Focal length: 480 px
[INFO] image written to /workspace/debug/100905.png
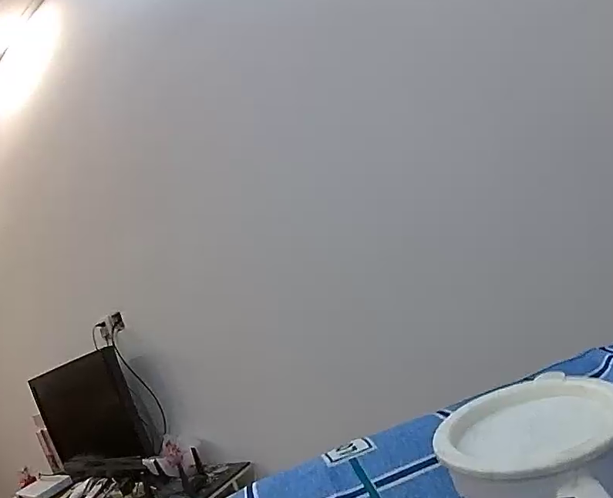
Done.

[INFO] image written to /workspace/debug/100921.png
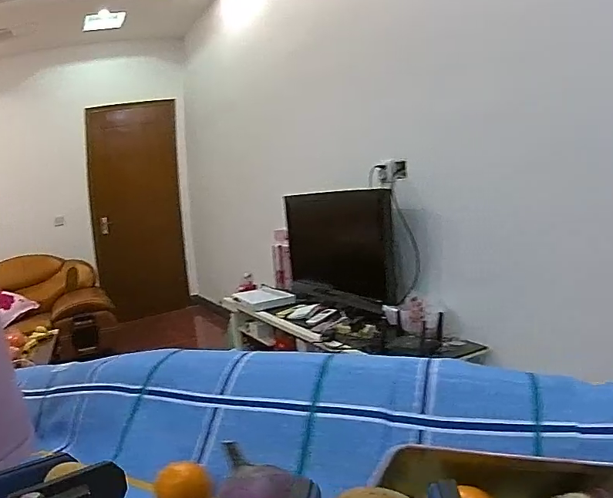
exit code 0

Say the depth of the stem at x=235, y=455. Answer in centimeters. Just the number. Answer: 25.4
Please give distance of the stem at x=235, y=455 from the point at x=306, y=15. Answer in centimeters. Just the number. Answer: 253.9
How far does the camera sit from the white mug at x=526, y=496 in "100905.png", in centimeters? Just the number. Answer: 15.5
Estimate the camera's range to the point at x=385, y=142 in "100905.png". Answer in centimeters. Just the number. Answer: 117.7
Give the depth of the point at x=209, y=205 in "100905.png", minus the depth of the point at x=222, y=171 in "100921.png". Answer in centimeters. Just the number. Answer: -210.7
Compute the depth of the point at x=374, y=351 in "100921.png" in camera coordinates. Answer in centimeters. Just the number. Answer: 147.2
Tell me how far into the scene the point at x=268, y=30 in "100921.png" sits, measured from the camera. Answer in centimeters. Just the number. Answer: 277.3
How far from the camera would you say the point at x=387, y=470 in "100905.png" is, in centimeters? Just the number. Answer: 28.6
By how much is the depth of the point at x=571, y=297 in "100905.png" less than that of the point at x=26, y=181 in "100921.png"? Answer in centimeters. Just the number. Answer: 280.5
